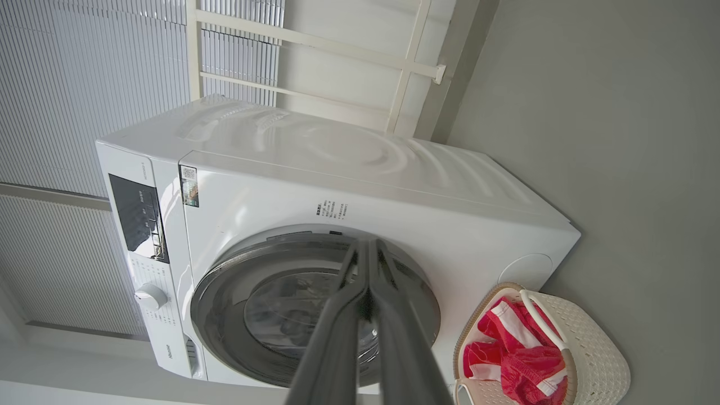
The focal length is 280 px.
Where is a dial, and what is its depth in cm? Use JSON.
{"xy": [149, 295], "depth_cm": 52.7}
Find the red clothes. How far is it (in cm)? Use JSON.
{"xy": [517, 355], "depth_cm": 44.9}
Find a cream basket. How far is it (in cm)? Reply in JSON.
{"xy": [602, 355], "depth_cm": 39.1}
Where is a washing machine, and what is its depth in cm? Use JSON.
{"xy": [365, 185], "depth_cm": 46.8}
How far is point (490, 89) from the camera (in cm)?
93.5
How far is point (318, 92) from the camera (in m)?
1.344
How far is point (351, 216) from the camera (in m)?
0.457
